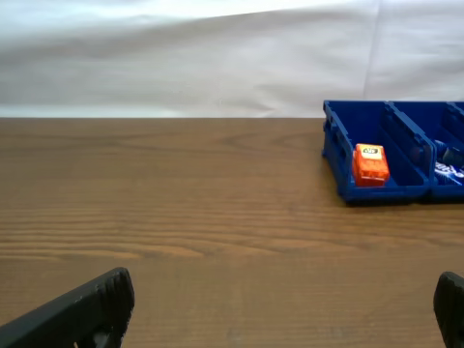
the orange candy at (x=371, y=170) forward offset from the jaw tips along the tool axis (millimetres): 278
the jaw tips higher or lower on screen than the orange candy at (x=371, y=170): lower
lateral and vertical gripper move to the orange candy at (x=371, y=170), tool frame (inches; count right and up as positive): [3.8, -3.6]
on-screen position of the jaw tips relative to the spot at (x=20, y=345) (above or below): above
